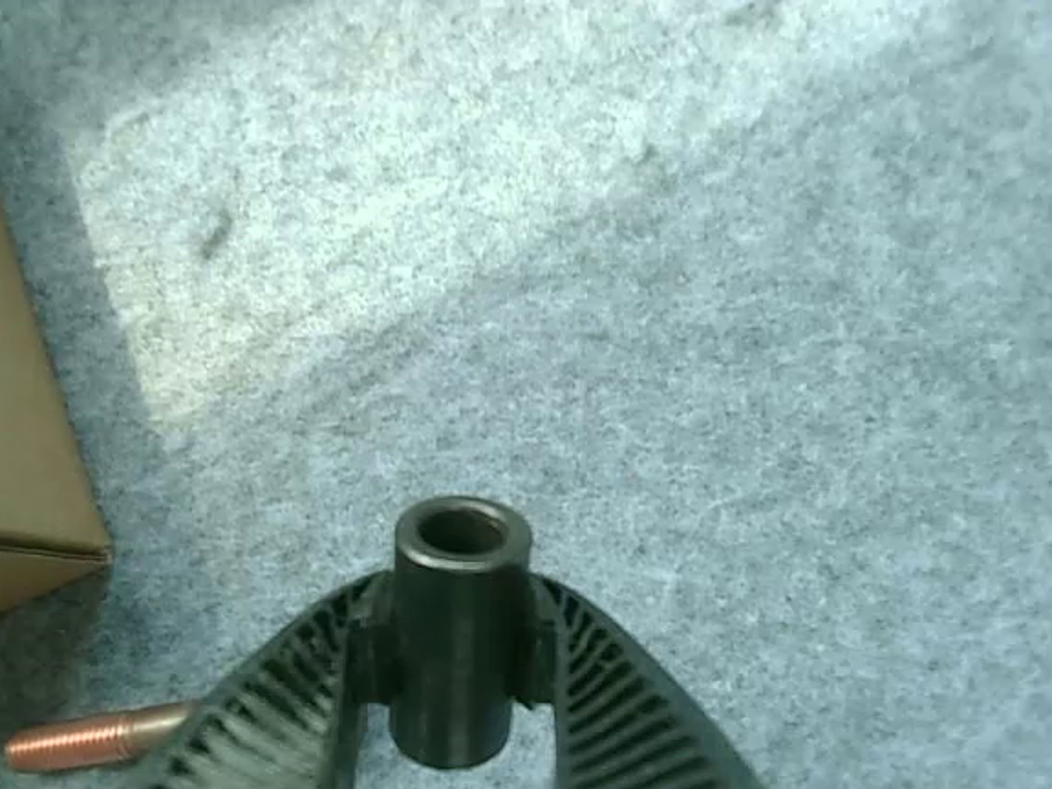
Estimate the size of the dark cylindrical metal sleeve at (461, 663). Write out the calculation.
Actual span ≈ 3.9 cm
Edges: (461, 498), (461, 766)
Span in pixels = 766 - 498 = 268 px
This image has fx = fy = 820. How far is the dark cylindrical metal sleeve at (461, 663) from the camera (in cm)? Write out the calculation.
Distance from the camera = focal length × actual span / span in pixels = 820 × 3.9 / 268 = 11.9 cm
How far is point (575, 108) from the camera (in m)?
0.191
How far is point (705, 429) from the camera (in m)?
0.173
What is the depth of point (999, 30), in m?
0.184
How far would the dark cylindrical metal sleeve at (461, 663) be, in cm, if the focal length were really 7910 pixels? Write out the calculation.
Distance from the camera = focal length × actual span / span in pixels = 7910 × 3.9 / 268 = 115.1 cm
